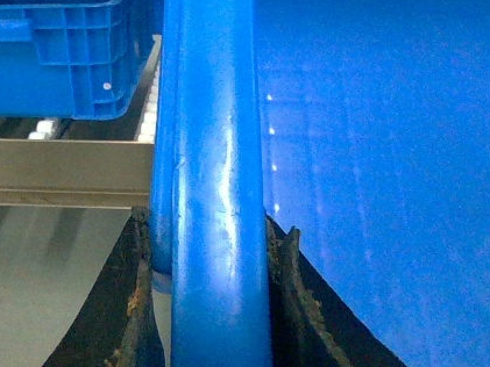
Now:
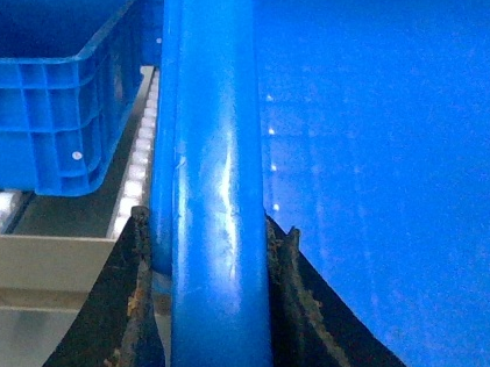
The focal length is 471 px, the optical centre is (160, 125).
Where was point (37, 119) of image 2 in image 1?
[76, 54]
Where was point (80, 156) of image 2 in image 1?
[110, 86]
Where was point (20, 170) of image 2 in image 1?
[60, 98]
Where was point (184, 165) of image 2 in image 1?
moved
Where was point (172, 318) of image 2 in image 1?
on the gripper
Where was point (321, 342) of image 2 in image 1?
on the gripper
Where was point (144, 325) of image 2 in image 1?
on the gripper
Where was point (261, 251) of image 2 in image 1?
on the gripper
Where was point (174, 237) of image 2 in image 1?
on the gripper
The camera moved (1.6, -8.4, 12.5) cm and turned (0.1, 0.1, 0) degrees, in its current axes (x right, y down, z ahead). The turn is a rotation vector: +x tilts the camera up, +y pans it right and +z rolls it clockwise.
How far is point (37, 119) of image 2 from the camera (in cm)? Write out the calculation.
Same point in image 1: (76, 54)
Lens distortion: small
With the camera's turn undone = (76, 54) rotated by (-0.1, -0.1, 0) degrees = (75, 55)
Shift in y = 55 - 119 = -64 px
Pixels from centre = 55 - 125 = -70 px
Depth = (focal length × move down - pixels from centre × move ahead) / shift = (471 × (-8.4) - (-70) × 12.5) / (-64) = (-3956.4 - (-875)) / (-64) = -3081.4 / (-64) = 48.1 cm
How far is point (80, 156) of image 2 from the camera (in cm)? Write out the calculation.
Same point in image 1: (110, 86)
Lens distortion: small
With the camera's turn undone = (110, 86) rotated by (-0.1, -0.1, 0) degrees = (109, 87)
Shift in y = 87 - 156 = -69 px
Pixels from centre = 87 - 125 = -38 px
Depth = (focal length × move down - pixels from centre × move ahead) / shift = (471 × (-8.4) - (-38) × 12.5) / (-69) = (-3956.4 - (-475)) / (-69) = -3481.4 / (-69) = 50.5 cm
